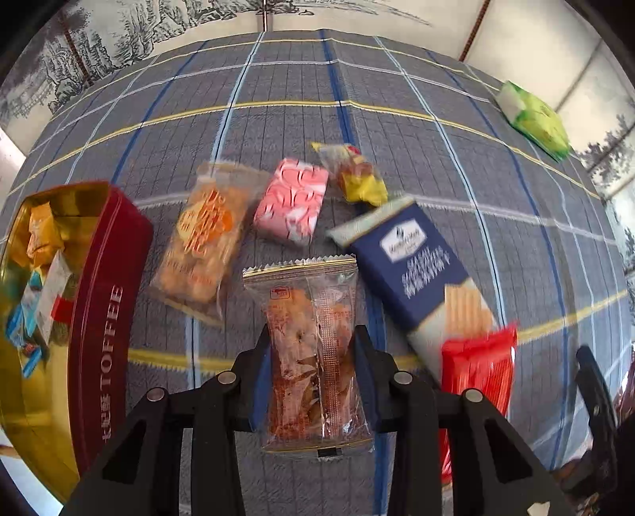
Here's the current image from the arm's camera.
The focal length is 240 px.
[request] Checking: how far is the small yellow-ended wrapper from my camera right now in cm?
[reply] 13.7
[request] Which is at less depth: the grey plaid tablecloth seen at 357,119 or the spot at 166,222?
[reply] spot at 166,222
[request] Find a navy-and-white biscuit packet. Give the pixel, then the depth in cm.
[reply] 412,270, 12.7 centimeters
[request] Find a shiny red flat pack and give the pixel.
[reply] 476,372
